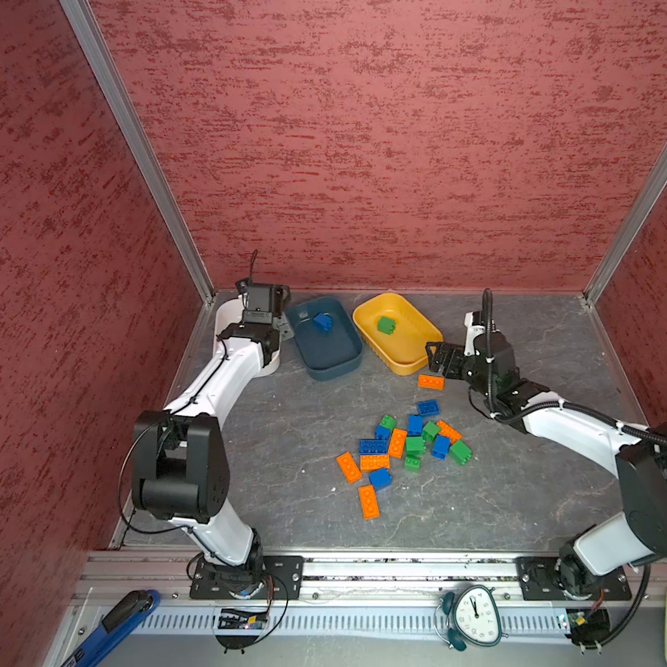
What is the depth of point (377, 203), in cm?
102.2
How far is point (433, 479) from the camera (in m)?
0.88
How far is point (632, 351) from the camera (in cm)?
108.8
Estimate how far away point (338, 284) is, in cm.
126.5
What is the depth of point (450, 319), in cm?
117.4
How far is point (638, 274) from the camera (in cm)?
105.8
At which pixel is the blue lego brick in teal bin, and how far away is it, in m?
(323, 322), 1.145 m
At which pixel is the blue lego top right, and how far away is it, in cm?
(426, 408), 97.5 cm
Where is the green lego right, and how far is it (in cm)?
(459, 450), 89.9 cm
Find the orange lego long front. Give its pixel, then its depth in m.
(368, 499), 0.845 m
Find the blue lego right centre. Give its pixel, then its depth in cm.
(439, 451), 89.6 cm
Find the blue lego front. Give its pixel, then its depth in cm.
(382, 478), 87.8 cm
